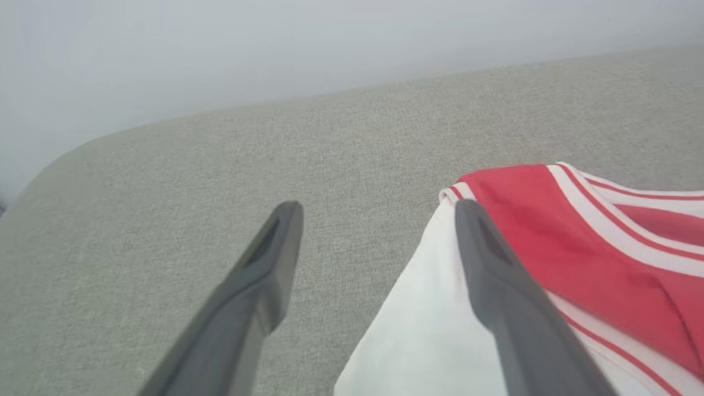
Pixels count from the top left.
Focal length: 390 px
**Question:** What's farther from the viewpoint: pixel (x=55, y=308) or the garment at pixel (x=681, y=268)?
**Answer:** Pixel (x=55, y=308).

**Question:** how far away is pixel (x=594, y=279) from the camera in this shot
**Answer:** 0.195 meters.

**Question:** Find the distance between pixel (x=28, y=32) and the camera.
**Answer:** 0.506 meters.

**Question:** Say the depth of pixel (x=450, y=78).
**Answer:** 0.382 meters.

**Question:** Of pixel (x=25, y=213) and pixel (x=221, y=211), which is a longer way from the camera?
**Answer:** Pixel (x=25, y=213).

